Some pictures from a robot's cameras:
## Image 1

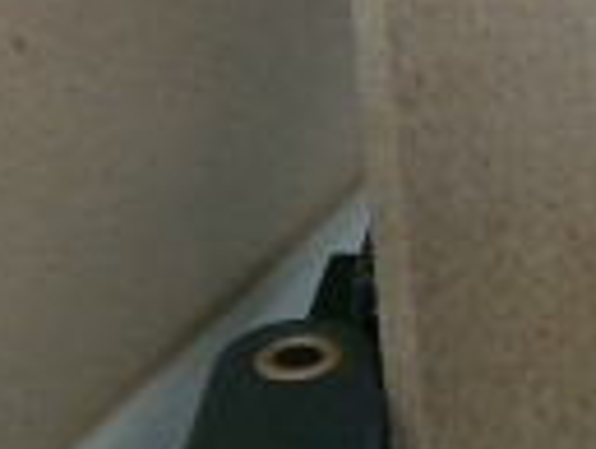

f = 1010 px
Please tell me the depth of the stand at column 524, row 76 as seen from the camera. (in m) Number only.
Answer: 0.082
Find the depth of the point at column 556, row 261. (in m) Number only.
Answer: 0.079
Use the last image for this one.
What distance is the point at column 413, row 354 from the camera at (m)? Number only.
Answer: 0.072
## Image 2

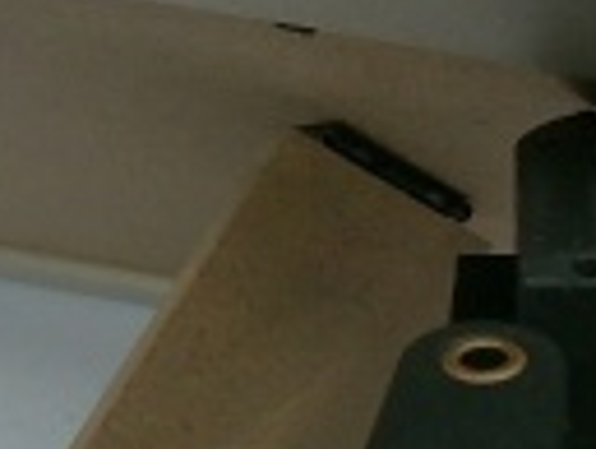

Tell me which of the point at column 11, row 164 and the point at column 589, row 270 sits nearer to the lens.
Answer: point at column 589, row 270
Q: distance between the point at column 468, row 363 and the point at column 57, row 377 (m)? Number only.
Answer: 0.203
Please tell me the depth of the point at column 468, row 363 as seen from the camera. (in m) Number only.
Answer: 0.072
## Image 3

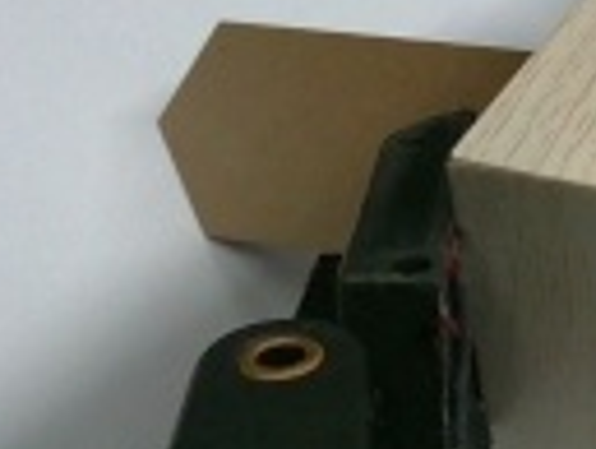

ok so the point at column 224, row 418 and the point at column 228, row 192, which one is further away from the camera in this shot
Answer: point at column 228, row 192
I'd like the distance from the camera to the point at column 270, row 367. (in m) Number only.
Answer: 0.073
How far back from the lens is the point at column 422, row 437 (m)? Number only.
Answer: 0.079
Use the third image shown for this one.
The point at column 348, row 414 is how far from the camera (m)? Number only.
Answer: 0.067
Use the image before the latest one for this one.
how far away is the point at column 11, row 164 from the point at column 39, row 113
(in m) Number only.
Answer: 0.030
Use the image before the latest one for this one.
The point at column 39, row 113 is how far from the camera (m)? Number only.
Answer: 0.188
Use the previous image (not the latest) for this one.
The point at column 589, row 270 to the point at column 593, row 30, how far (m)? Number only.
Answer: 0.021
